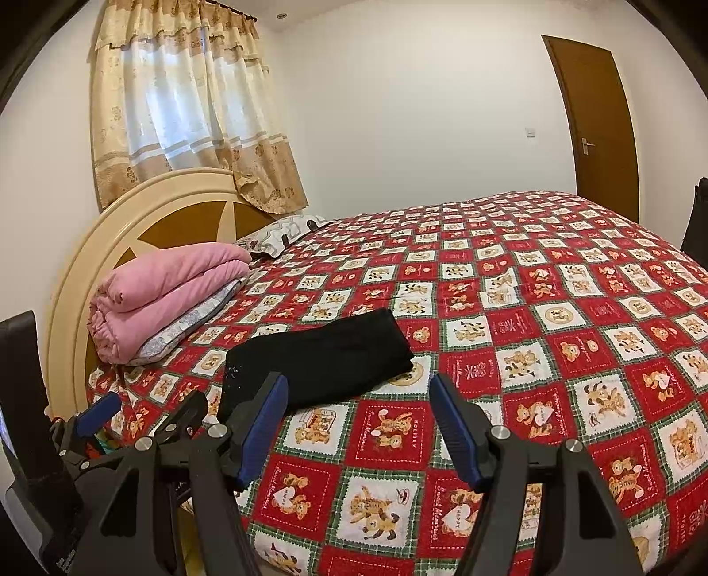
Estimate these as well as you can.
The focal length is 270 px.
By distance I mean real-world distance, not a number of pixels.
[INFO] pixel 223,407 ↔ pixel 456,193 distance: 90 inches
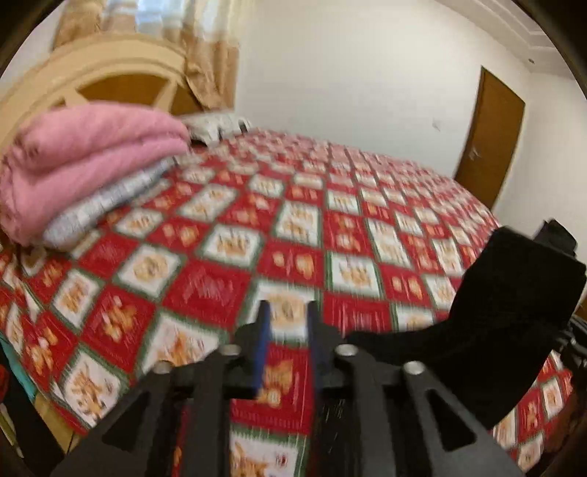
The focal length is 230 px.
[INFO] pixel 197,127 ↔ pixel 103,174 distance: 23 inches
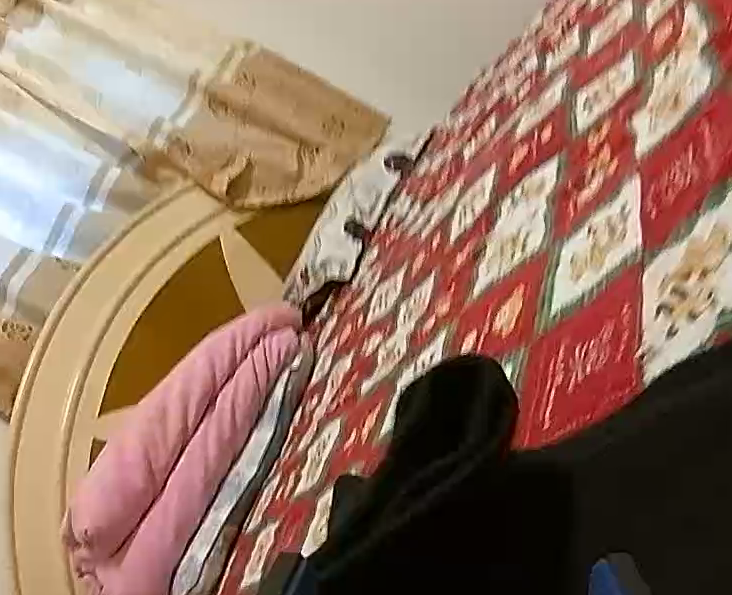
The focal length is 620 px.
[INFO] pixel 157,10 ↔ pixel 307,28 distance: 24 inches
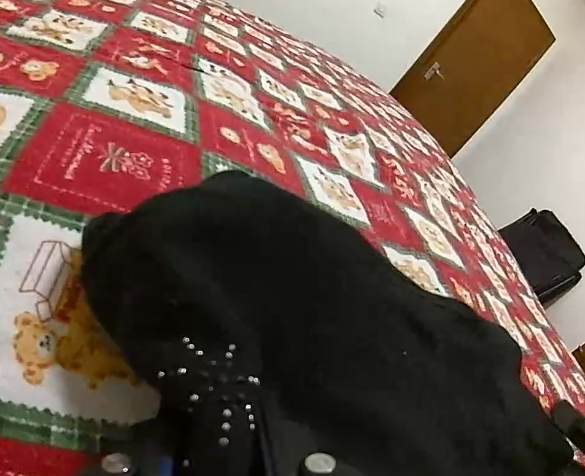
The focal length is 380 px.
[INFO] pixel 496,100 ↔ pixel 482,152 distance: 19 inches
